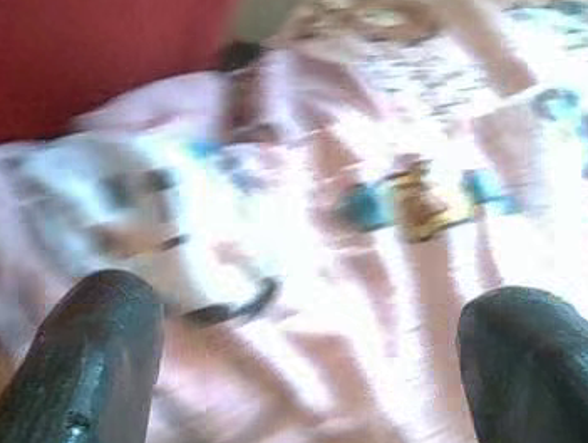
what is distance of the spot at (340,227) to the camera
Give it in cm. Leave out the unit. 46.3
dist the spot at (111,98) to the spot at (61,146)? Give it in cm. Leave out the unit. 19.9
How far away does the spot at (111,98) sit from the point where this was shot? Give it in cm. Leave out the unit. 60.0
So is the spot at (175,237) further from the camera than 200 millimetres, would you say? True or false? True
